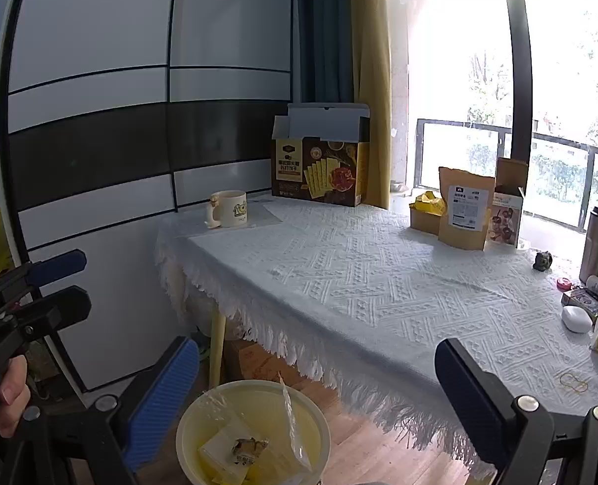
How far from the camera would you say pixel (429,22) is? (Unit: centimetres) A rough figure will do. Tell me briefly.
Pixel (429,22) sits 103 centimeters from the camera.
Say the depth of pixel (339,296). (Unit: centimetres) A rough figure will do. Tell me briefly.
The image puts pixel (339,296) at a depth of 48 centimeters.
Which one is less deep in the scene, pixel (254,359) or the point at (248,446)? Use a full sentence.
Looking at pixel (254,359) and the point at (248,446), the camera sits closer to the point at (248,446).
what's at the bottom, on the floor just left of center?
a lined trash bin
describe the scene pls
A table with a white fringed cloth holds a mug, boxes and a paper pouch near a bright window, with a lined bin on the wood floor below and black gripper parts in the foreground.
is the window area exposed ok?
no, it's blown out
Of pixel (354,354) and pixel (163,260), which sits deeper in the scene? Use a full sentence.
Of pixel (354,354) and pixel (163,260), the one sitting further away is pixel (163,260).
